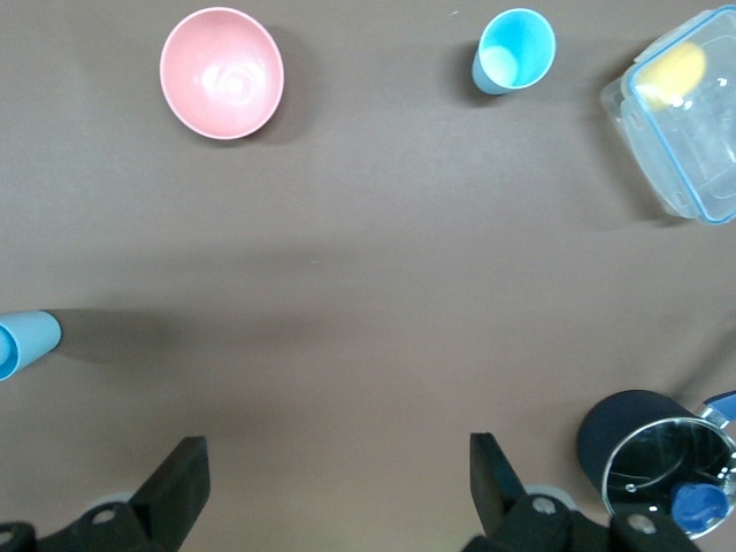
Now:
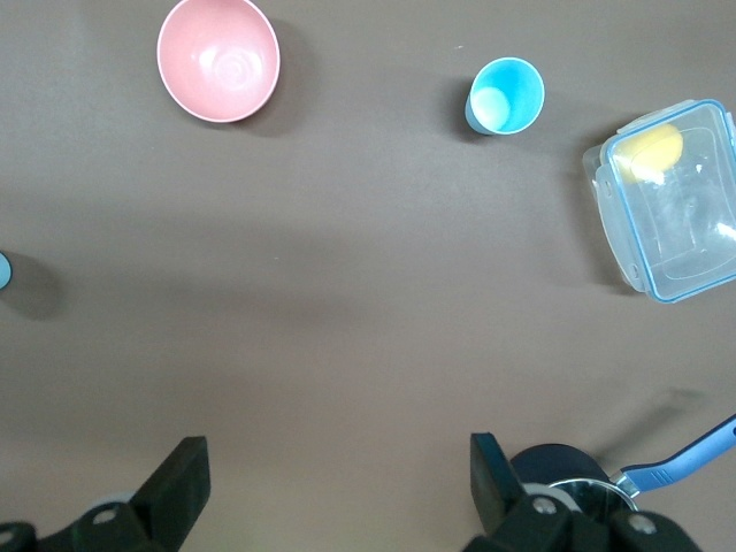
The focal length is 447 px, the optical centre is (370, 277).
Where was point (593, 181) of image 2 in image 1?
[617, 117]
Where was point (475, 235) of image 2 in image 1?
[507, 197]
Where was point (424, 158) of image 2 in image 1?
[442, 131]
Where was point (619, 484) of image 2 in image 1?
[706, 417]
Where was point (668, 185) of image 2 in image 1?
[700, 103]
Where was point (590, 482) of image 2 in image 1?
[677, 420]
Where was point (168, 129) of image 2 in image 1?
[184, 157]
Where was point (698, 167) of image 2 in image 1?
[727, 78]
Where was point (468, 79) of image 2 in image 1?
[471, 43]
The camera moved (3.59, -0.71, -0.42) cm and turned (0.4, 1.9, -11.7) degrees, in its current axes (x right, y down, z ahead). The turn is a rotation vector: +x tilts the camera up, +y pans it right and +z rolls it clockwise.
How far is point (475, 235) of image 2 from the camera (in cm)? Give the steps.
Match in image 1: (507, 197)
Lens distortion: small
With the camera's turn undone = (507, 197) rotated by (-0.4, -1.9, 11.7) degrees = (504, 229)
Shift in x = 504 - 475 = 29 px
Pixels from centre = 504 - 370 = 134 px
Depth = (focal length · move right - pixels from centre · move ahead) / shift = (447 · 3.59 - 134 · (-0.42)) / 29 = (1604.73 - (-56.28)) / 29 = 1661.01 / 29 = 57.3 cm
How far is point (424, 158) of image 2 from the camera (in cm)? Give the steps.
Match in image 1: (442, 131)
Lens distortion: small
With the camera's turn undone = (442, 131) rotated by (-0.4, -1.9, 11.7) degrees = (454, 151)
Shift in x = 454 - 424 = 30 px
Pixels from centre = 454 - 370 = 84 px
Depth = (focal length · move right - pixels from centre · move ahead) / shift = (447 · 3.59 - 84 · (-0.42)) / 30 = (1604.73 - (-35.28)) / 30 = 1640.01 / 30 = 54.7 cm
